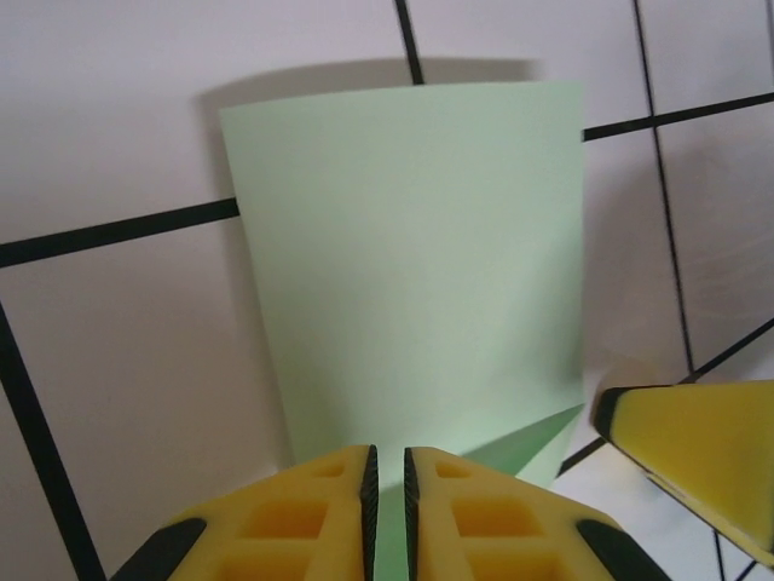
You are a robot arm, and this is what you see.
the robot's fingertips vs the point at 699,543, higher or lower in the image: Higher.
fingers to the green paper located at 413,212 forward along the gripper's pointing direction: 1.9 in.
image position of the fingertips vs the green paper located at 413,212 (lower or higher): Lower.
